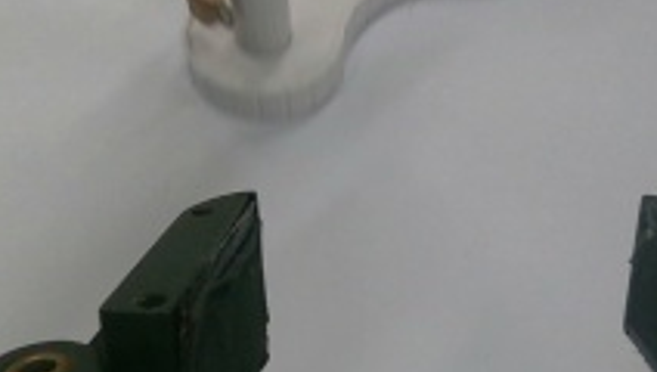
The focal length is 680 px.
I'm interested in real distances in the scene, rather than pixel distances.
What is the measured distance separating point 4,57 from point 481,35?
0.180 metres

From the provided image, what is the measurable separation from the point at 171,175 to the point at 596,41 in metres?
0.174

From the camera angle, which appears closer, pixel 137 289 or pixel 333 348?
pixel 137 289

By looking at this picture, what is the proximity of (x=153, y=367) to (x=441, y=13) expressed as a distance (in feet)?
0.756

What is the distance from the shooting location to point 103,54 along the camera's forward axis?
0.267 meters

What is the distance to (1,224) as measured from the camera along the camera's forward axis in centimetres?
23.1

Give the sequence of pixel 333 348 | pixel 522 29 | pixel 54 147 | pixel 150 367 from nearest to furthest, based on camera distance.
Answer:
pixel 150 367, pixel 333 348, pixel 54 147, pixel 522 29

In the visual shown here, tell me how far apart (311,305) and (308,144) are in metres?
0.061

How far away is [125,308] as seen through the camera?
0.076 m

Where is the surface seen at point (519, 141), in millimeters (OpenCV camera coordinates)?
(71, -17, 247)

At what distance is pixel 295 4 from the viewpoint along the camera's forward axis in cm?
26.5

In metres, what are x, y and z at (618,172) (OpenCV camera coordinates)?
(0.107, -0.006, 0.240)

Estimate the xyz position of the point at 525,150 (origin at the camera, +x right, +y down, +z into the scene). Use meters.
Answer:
(0.073, -0.013, 0.245)

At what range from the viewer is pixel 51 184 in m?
0.239

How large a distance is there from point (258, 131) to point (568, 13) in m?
0.138

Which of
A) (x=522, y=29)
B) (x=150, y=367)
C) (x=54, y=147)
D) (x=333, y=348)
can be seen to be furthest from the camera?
(x=522, y=29)

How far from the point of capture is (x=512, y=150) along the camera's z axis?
0.803 feet

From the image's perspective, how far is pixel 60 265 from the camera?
0.224 m

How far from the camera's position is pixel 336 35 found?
0.259 m

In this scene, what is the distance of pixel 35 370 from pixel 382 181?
0.170 meters

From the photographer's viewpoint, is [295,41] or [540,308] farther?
[295,41]

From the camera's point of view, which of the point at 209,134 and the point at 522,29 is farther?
the point at 522,29

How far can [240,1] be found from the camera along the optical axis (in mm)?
236
